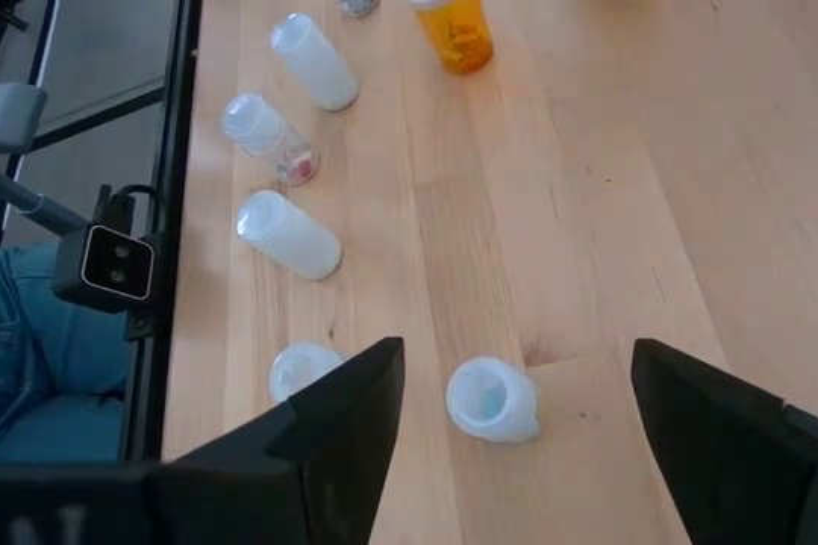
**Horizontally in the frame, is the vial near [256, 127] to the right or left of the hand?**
left

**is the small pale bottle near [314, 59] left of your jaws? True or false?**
true

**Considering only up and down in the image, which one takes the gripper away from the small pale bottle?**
down

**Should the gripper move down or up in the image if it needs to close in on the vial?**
up

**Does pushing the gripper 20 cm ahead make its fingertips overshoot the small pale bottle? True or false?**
false

